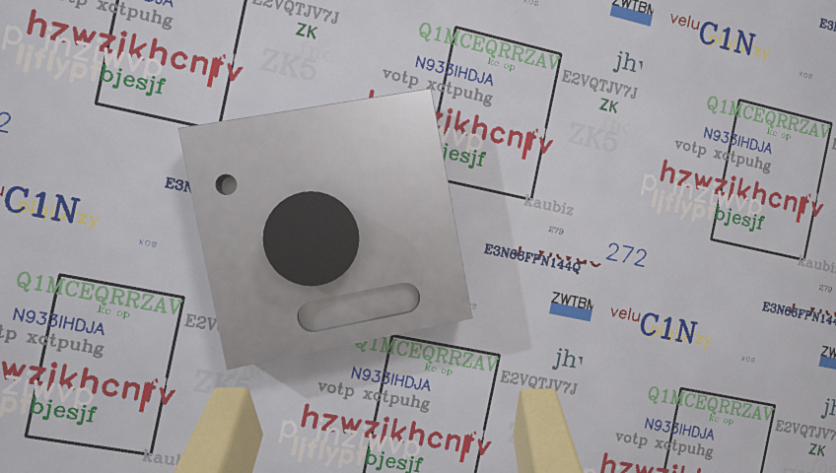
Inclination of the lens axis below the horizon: 83°
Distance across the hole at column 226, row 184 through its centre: 1 centimetre
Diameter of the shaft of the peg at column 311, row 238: 4 centimetres
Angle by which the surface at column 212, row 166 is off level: 0°
